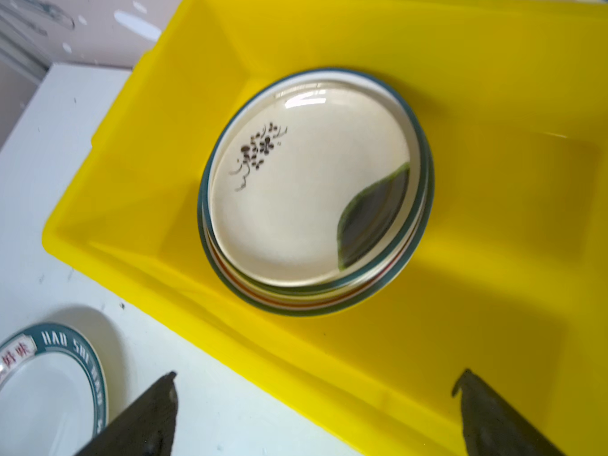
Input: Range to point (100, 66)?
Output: Looking through the camera, point (100, 66) is about 18.6 inches away.
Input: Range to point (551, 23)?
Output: Looking through the camera, point (551, 23) is about 6.4 inches away.
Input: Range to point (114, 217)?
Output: Looking through the camera, point (114, 217) is about 10.0 inches away.
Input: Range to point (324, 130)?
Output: Looking through the camera, point (324, 130) is about 9.8 inches away.
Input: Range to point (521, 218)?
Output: Looking through the camera, point (521, 218) is about 8.5 inches away.
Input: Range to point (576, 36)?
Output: Looking through the camera, point (576, 36) is about 6.4 inches away.
